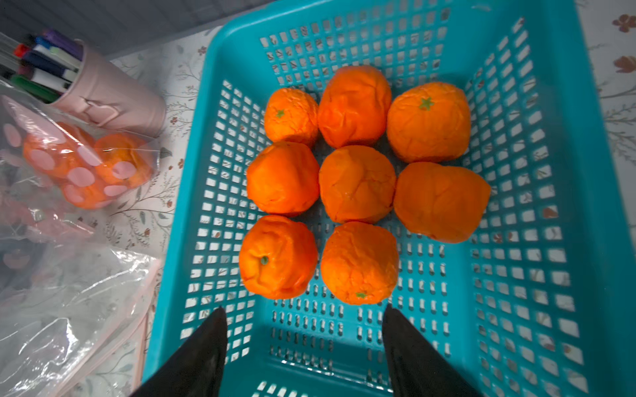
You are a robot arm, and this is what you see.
camera to the teal basket at (536,191) distance pls
[mm] Roughly is fine. Digits only.
129

How far is the fingertip position from the pen cup at (114,100) in mm? Roughly is fine. Digits only.
388

From the wrist camera's point of view, how high or low is the teal basket at (536,191) relative to the gripper's aim in mm? Roughly is fine. Digits only. Positive means up.
32

